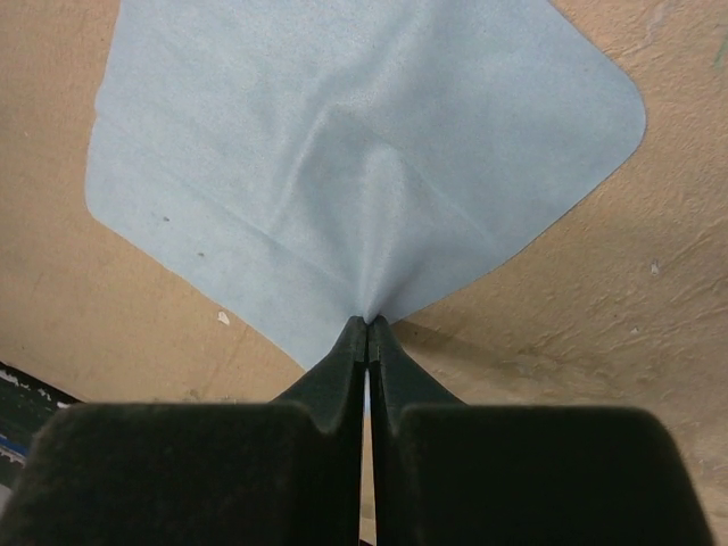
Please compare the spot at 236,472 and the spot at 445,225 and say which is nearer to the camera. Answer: spot at 236,472
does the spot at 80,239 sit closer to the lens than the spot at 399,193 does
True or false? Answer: false
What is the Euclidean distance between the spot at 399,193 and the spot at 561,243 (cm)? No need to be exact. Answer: 5
